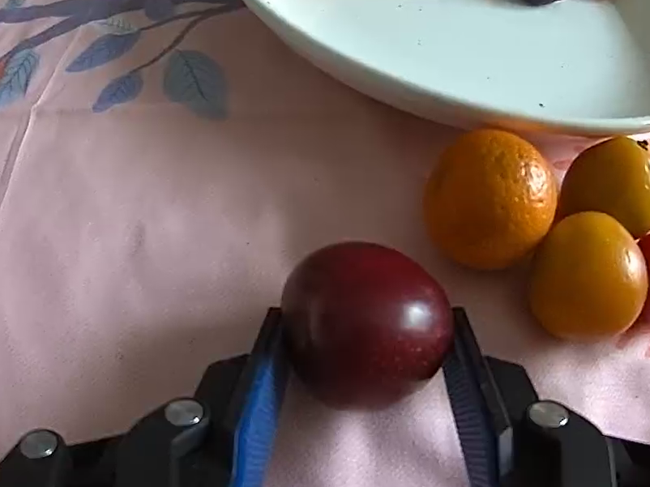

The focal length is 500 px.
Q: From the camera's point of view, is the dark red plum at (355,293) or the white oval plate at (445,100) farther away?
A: I'd go with the white oval plate.
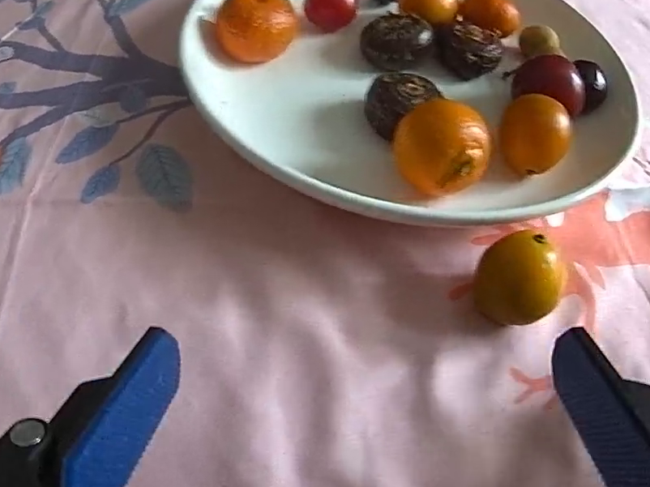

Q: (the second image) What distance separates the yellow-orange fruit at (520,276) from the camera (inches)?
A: About 6.9 in.
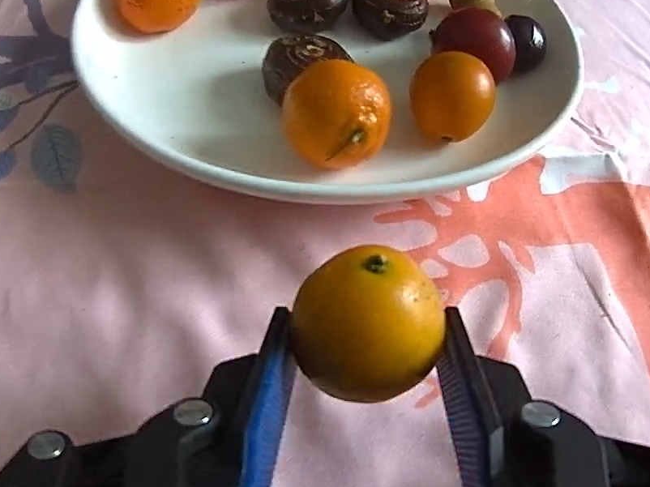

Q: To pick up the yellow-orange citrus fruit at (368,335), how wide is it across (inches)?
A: About 1.4 in, judging by the image.
